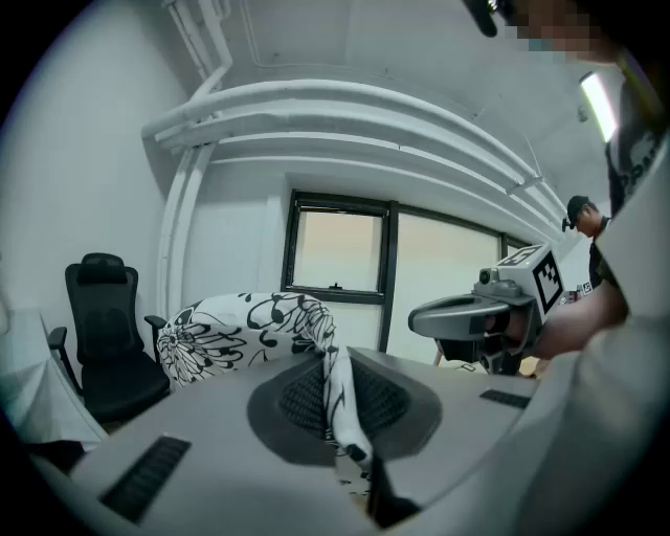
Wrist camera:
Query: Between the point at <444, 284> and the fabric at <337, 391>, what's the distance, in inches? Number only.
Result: 43.7
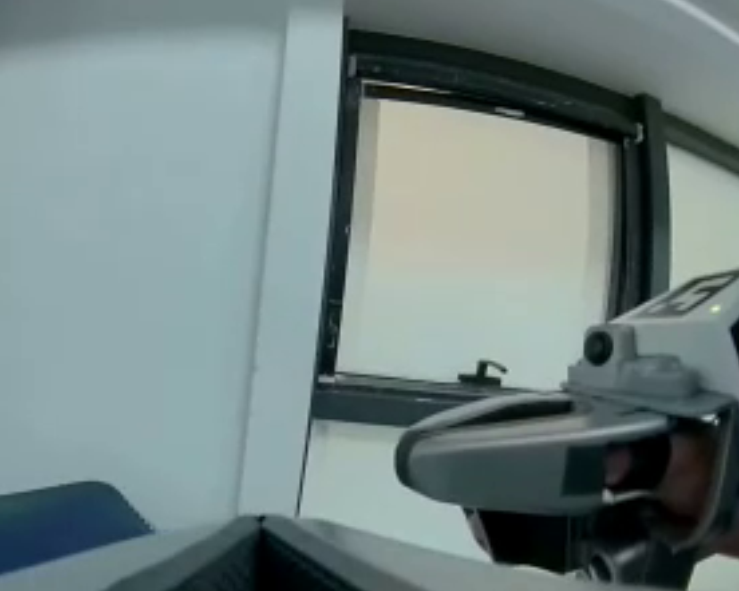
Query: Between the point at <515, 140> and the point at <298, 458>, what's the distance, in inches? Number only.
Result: 27.8
